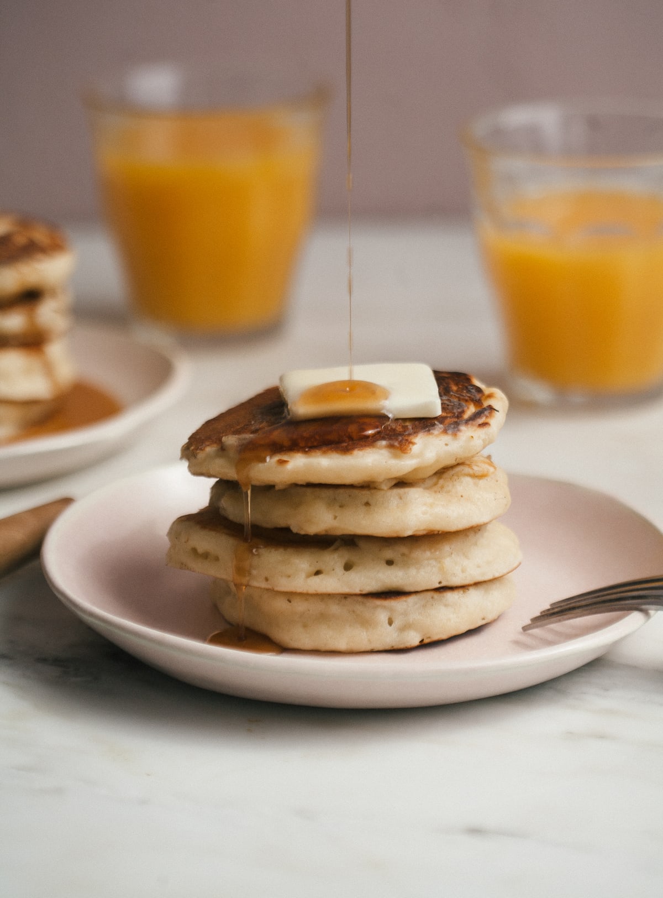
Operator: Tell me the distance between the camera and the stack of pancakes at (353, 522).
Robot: 456 millimetres
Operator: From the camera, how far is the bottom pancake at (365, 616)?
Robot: 462 millimetres
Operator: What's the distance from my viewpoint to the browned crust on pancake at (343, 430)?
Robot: 457 millimetres
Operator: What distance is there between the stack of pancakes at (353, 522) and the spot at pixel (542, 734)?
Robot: 73 millimetres
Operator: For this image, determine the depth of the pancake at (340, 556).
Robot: 464 millimetres
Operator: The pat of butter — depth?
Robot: 465 millimetres
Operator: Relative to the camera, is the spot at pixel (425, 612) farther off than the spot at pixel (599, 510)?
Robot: no
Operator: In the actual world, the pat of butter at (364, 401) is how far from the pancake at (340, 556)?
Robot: 42 millimetres
